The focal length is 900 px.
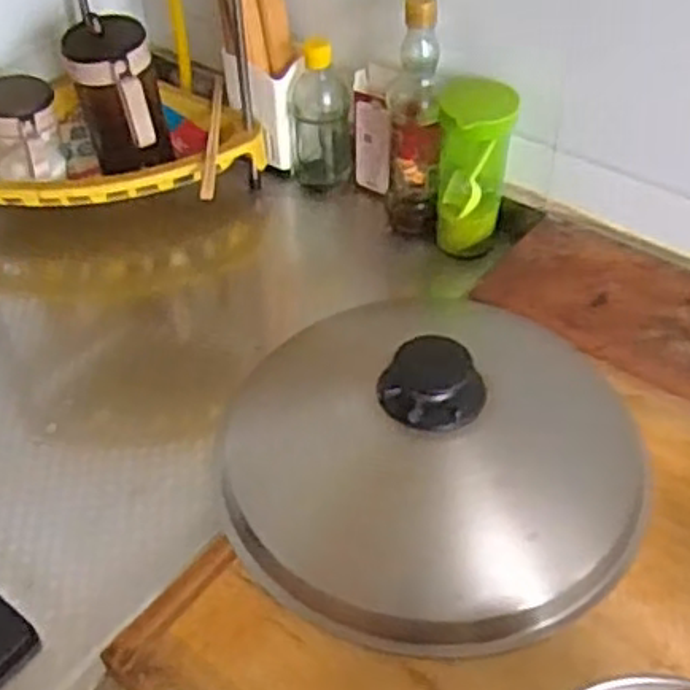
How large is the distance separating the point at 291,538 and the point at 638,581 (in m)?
0.244

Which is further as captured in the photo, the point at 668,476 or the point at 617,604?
the point at 668,476

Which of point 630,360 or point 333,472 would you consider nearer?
point 333,472

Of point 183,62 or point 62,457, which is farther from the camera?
point 183,62

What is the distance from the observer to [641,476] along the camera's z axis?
26.58 inches

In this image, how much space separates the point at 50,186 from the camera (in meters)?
0.948

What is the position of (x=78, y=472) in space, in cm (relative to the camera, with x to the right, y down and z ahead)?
(-22.5, 10.8, 75.0)

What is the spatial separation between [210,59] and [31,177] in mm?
294

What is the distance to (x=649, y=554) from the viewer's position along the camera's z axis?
64.9 centimetres

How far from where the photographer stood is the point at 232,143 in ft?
3.274

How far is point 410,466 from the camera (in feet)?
2.131

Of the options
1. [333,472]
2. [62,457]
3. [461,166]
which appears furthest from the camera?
[461,166]

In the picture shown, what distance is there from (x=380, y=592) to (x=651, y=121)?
1.640 feet

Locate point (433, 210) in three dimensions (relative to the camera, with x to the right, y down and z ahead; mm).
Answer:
(92, -140, 948)

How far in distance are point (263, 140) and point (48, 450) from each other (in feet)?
1.434

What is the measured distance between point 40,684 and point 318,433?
26.8cm

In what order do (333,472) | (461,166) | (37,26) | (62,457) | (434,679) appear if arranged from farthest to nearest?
1. (37,26)
2. (461,166)
3. (62,457)
4. (333,472)
5. (434,679)

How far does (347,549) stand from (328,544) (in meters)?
0.014

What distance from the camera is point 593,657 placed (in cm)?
60.0

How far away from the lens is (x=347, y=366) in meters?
0.722

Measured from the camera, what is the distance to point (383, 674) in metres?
0.590

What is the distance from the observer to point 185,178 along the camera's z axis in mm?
971

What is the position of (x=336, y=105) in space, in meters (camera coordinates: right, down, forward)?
(-0.010, -0.260, 0.983)
